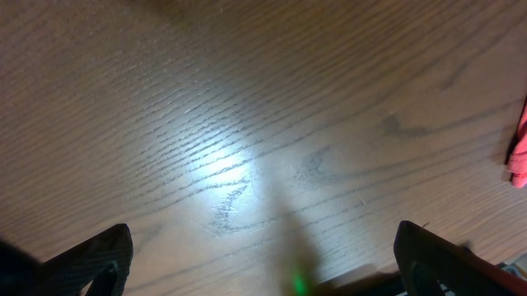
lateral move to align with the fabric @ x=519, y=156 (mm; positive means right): +232
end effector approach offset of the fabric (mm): 144
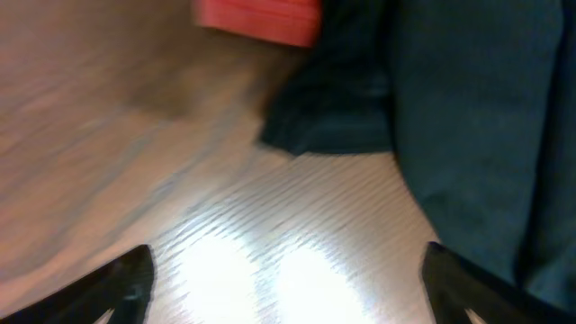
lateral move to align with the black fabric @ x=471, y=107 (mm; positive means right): +96
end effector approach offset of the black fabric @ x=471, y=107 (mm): 78
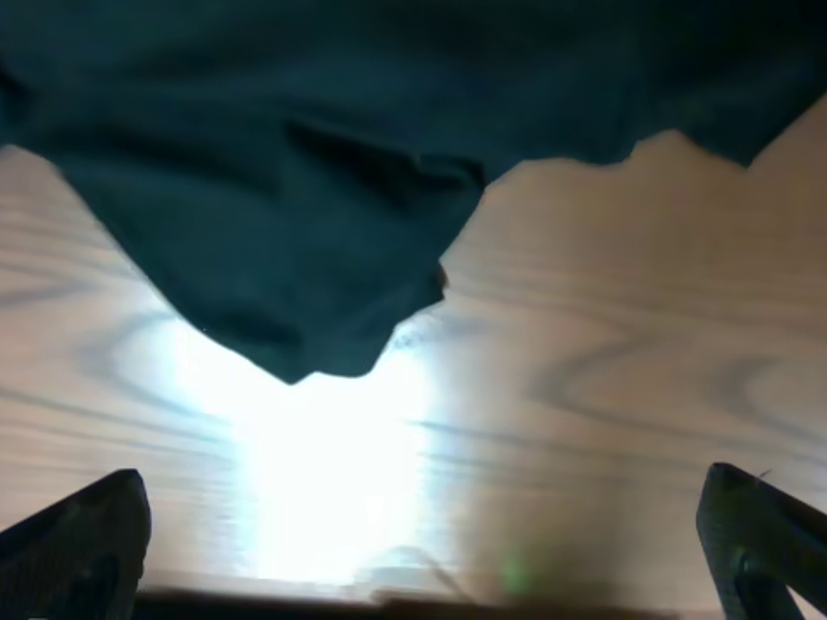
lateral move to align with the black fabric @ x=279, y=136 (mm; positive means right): -60
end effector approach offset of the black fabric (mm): 175
